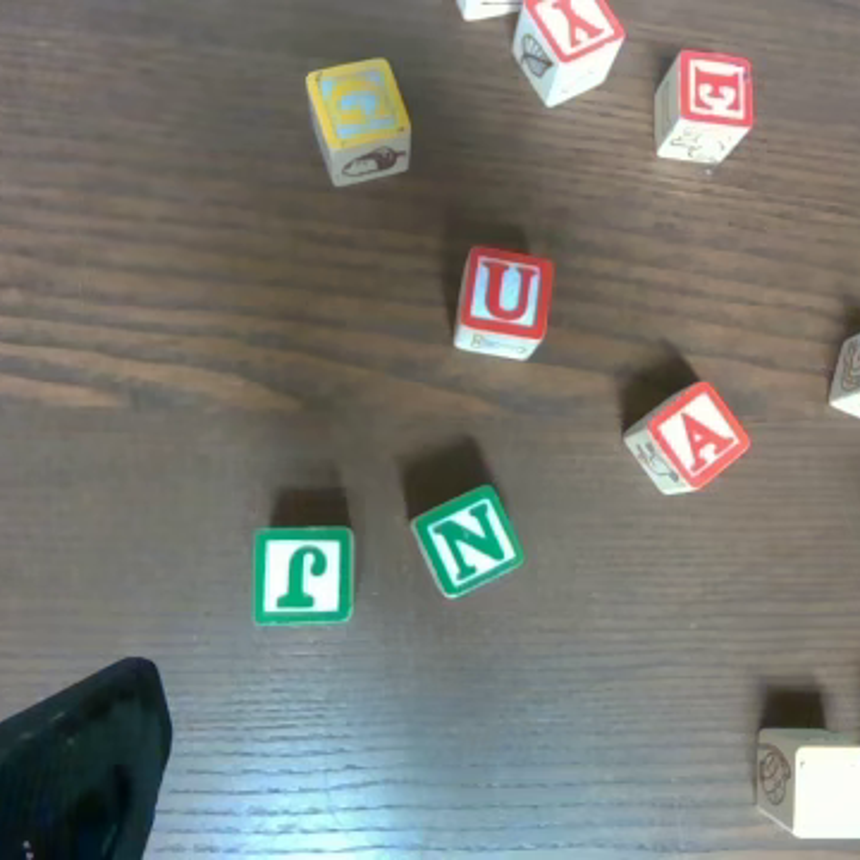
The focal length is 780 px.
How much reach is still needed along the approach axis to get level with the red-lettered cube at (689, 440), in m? About 0.179 m
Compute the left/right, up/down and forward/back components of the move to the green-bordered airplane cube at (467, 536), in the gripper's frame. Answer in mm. Left: 25 mm, then down: 74 mm, then forward: 147 mm
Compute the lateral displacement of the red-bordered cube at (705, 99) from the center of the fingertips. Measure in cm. Right: 6.4 cm
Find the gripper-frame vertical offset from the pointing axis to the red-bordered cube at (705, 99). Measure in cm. Up: 5.5 cm
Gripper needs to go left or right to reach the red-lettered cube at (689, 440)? Right
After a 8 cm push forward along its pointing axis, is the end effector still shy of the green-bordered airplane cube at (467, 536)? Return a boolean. True
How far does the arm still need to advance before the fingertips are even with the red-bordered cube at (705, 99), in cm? About 25.7 cm
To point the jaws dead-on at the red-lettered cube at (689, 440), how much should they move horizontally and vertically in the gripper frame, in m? Right: 0.053 m, then down: 0.054 m
